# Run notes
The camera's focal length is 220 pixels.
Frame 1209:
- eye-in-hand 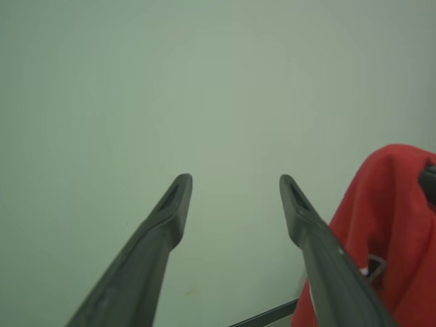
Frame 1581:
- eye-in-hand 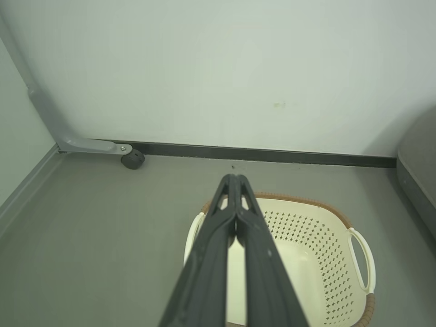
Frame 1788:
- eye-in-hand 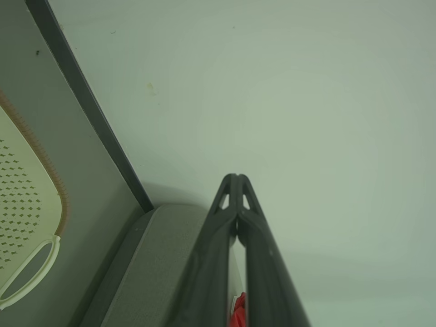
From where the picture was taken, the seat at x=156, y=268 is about 61 cm away.
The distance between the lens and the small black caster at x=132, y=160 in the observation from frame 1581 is 67 cm.
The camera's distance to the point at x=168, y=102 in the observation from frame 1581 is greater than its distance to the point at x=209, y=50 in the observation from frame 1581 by 10 cm.
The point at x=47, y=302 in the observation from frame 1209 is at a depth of 43 cm.
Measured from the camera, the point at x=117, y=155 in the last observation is 68 cm away.
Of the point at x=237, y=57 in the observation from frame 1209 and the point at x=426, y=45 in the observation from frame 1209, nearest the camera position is the point at x=237, y=57 in the observation from frame 1209.
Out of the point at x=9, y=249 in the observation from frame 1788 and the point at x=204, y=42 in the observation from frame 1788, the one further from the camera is the point at x=204, y=42 in the observation from frame 1788.
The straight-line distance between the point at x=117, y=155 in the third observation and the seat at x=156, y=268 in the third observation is 35 cm.
